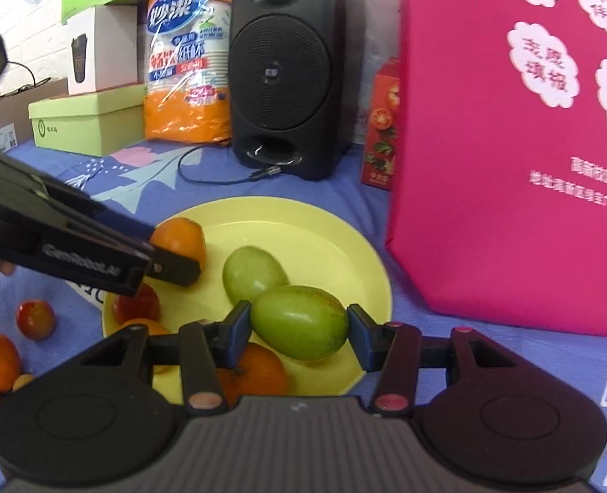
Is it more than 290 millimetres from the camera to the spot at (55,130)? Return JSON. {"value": true}
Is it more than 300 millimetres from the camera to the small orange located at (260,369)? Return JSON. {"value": false}
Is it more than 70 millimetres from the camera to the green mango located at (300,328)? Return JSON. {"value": true}
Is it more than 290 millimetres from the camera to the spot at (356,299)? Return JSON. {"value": false}
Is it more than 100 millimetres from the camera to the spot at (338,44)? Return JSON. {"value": true}
